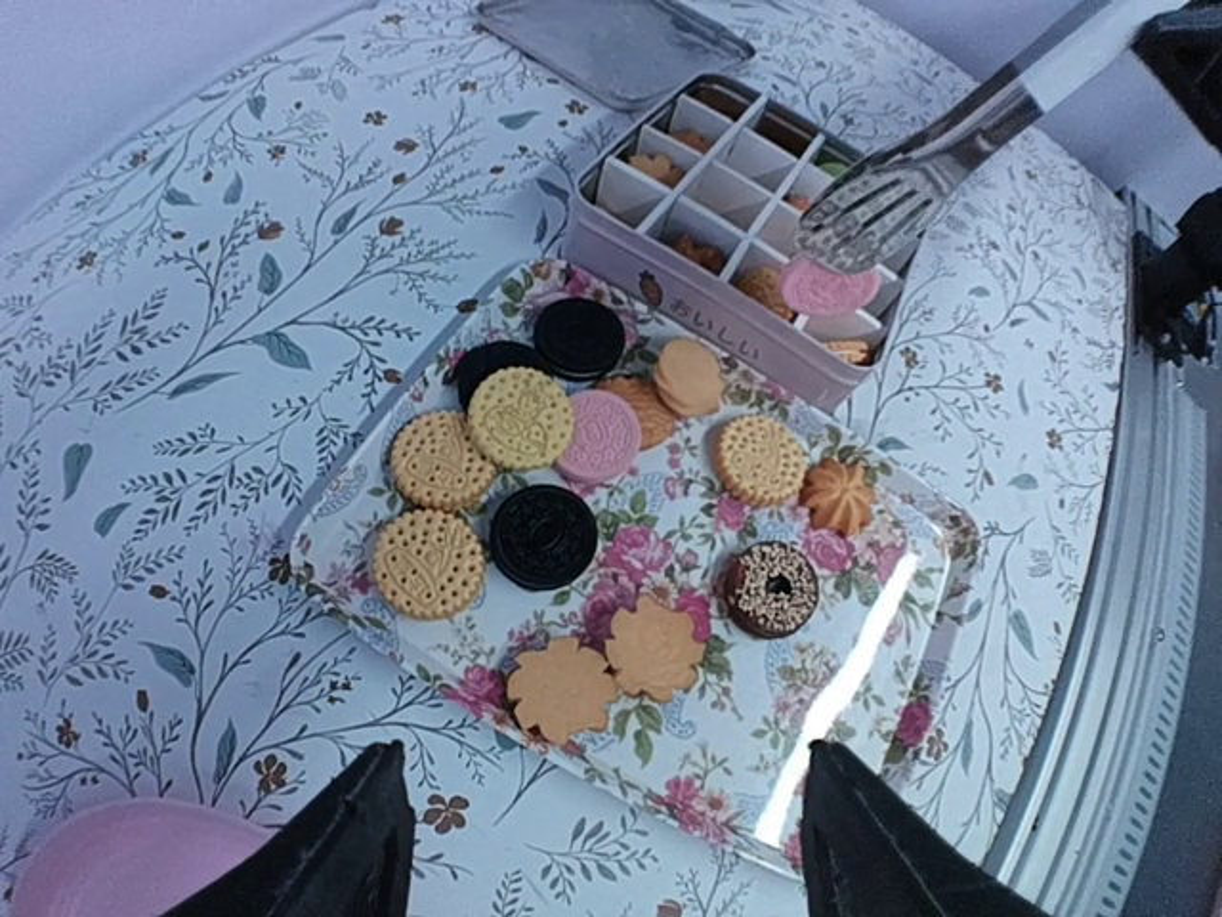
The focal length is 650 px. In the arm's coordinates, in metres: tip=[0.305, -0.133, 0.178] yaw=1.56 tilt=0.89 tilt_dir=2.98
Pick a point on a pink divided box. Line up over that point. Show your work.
Pink divided box: pixel (766, 157)
Where the gripper would land: (531, 750)
Error right in the image ≈ 0.125 m
Error up in the image ≈ 0.330 m
Image right, in the arm's axes = (cos(yaw), sin(yaw)) = (cos(1.56), sin(1.56)) = (0.011, 1.000)
Image up, in the arm's axes = (-sin(yaw), cos(yaw)) = (-1.000, 0.011)
Move = error right · image right + error up · image up = 0.125 · (0.011, 1.000) + 0.330 · (-1.000, 0.011) = (-0.329, 0.129) m
New position = tip + move = (0.305, -0.133) + (-0.329, 0.129) = (-0.024, -0.004) m
Distance to move = √((-0.329)² + 0.129²) = 0.353 m
Already lined up (within 0.02 m)? 0.353 ≥ 0.02, so no
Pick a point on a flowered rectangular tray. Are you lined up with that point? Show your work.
Flowered rectangular tray: pixel (711, 759)
Where the gripper would land: (531, 750)
Error right in the image ≈ 0.078 m
Error up in the image ≈ -0.004 m
Image right, in the arm's axes = (cos(yaw), sin(yaw)) = (cos(1.56), sin(1.56)) = (0.011, 1.000)
Image up, in the arm's axes = (-sin(yaw), cos(yaw)) = (-1.000, 0.011)
Move = error right · image right + error up · image up = 0.078 · (0.011, 1.000) + (-0.004) · (-1.000, 0.011) = (0.005, 0.078) m
New position = tip + move = (0.305, -0.133) + (0.005, 0.078) = (0.310, -0.055) m
Distance to move = √(0.005² + 0.078²) = 0.078 m
Lined up (within 0.02 m)? 0.078 ≥ 0.02, so no
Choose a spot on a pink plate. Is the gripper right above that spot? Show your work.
Pink plate: pixel (128, 858)
Where the gripper would land: (531, 750)
Error right in the image ≈ -0.171 m
Error up in the image ≈ -0.069 m
Image right, in the arm's axes = (cos(yaw), sin(yaw)) = (cos(1.56), sin(1.56)) = (0.011, 1.000)
Image up, in the arm's axes = (-sin(yaw), cos(yaw)) = (-1.000, 0.011)
Move = error right · image right + error up · image up = -0.171 · (0.011, 1.000) + (-0.069) · (-1.000, 0.011) = (0.067, -0.172) m
New position = tip + move = (0.305, -0.133) + (0.067, -0.172) = (0.372, -0.305) m
Distance to move = √(0.067² + (-0.172)²) = 0.185 m
Lined up (within 0.02 m)? 0.185 ≥ 0.02, so no
